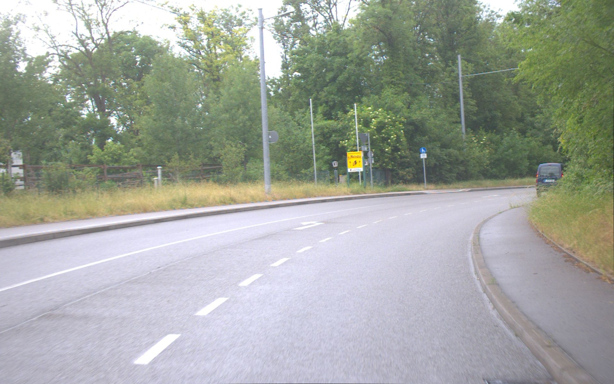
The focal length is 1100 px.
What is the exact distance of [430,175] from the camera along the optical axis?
260 feet

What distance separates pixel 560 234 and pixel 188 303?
9700 millimetres

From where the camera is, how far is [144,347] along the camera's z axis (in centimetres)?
942

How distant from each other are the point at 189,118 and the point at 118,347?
46967mm

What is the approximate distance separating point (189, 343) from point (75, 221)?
790 inches

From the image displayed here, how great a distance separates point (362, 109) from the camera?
250ft

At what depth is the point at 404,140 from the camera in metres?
75.4

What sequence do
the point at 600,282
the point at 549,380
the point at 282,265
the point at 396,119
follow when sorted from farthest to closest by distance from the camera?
the point at 396,119
the point at 282,265
the point at 600,282
the point at 549,380

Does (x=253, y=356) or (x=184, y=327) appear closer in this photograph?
(x=253, y=356)

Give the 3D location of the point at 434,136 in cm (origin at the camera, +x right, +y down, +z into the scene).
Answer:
(912, -360, 7721)

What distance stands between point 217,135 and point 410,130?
21.5m

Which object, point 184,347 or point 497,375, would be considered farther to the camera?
point 184,347

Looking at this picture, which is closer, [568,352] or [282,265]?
[568,352]

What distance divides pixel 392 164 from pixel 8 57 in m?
38.4

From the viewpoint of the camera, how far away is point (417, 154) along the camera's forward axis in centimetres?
7688

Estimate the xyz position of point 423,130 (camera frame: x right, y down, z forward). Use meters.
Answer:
(8.50, -4.11, 78.33)

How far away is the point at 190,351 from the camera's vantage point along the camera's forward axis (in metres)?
9.14

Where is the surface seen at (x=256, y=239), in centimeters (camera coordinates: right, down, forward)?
(-102, 109, 2339)

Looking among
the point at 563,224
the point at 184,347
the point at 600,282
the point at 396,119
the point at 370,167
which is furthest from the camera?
the point at 396,119

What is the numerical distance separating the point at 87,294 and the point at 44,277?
199cm

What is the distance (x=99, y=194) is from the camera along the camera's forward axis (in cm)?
4132

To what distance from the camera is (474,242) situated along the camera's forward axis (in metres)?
23.3

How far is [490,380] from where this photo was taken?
816 centimetres
